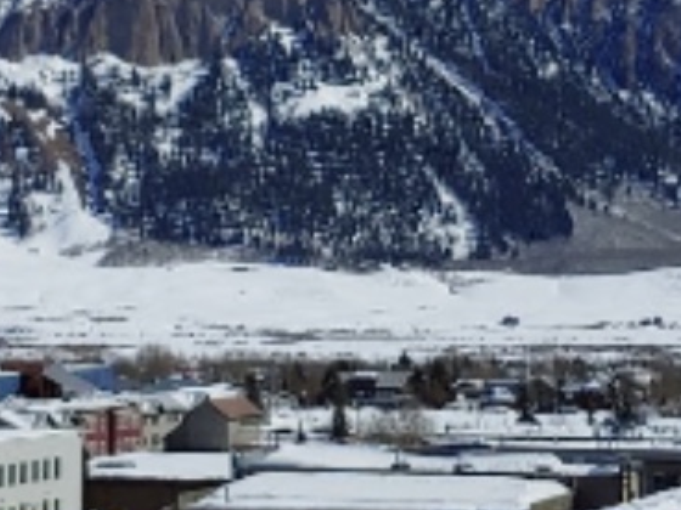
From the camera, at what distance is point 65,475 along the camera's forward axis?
179ft

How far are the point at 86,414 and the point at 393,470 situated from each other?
92.8 feet

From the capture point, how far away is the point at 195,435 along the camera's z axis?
71.5 m

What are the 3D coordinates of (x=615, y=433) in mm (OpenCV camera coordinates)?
(9275, 6010, 70503)

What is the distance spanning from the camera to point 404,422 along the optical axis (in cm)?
7585

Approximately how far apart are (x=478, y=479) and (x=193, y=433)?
28288 mm

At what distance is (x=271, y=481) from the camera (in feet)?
151

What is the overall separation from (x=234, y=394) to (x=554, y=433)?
12073 millimetres

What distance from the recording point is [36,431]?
178 ft

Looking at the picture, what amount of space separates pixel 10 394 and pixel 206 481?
76.7 ft

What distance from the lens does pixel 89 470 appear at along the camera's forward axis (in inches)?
2438

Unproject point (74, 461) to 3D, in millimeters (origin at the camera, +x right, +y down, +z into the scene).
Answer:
(-6926, 5367, 54733)

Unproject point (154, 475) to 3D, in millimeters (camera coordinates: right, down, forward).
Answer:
(-5313, 6303, 59959)

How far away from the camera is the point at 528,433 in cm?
7161

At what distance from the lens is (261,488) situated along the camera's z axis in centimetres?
4485

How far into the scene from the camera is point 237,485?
4602cm
